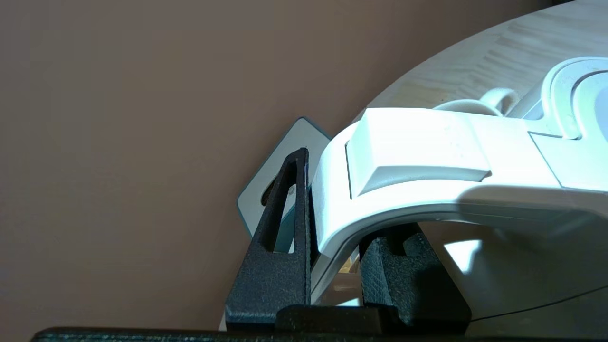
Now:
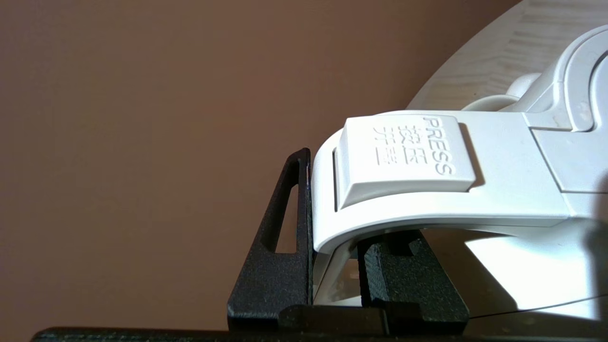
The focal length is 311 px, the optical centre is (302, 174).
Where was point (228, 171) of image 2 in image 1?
[178, 118]
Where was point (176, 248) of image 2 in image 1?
[98, 192]
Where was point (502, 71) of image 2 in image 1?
[469, 86]
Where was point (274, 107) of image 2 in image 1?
[244, 61]
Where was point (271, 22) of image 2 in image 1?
out of view
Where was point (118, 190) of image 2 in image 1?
[33, 108]
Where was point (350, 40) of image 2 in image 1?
[337, 14]
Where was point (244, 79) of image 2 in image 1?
[217, 20]
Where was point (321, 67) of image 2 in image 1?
[302, 33]
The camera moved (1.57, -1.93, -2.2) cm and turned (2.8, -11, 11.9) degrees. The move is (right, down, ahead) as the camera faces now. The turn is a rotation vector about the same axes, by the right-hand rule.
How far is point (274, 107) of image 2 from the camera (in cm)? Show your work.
Same point in image 1: (244, 61)
Lens distortion: small
Without the rotation = (244, 61) rotated by (-2.8, 11, -11.9) degrees = (285, 88)
Disparity in y = 88 - 107 = -19 px
Pixels from centre = 88 - 174 = -86 px
Depth = (focal length × move down - pixels from centre × move ahead) / disparity = (311 × (-1.93) - (-86) × (-2.2)) / (-19) = (-600.23 - 189.2) / (-19) = -789.43 / (-19) = 41.5 cm
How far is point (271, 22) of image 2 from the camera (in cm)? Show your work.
Same point in image 1: out of view, so can't triangulate
Estimated depth ≈ 38.5 cm
